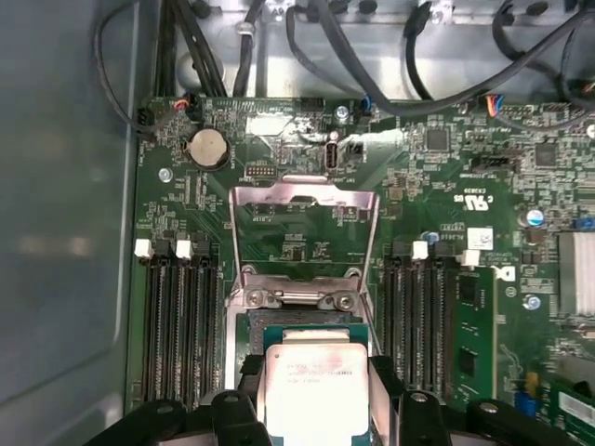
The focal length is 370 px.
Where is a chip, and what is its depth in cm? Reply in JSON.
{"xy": [544, 149], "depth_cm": 19.6}
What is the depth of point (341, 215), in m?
0.20
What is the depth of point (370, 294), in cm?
19.2
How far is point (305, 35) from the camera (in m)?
0.22
